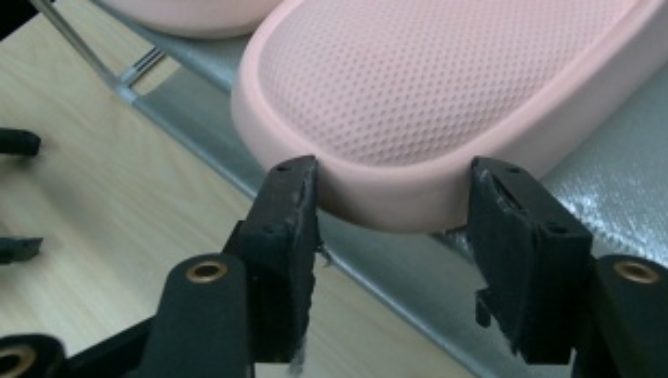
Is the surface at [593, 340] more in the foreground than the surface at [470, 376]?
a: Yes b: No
a
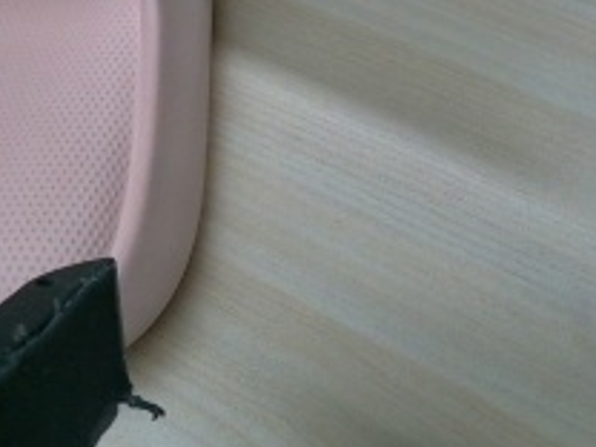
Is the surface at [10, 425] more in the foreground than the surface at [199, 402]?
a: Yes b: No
a
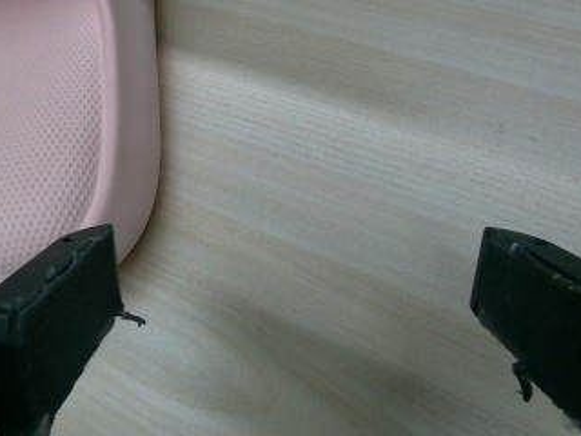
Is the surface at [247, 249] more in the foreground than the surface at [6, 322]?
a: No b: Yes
a
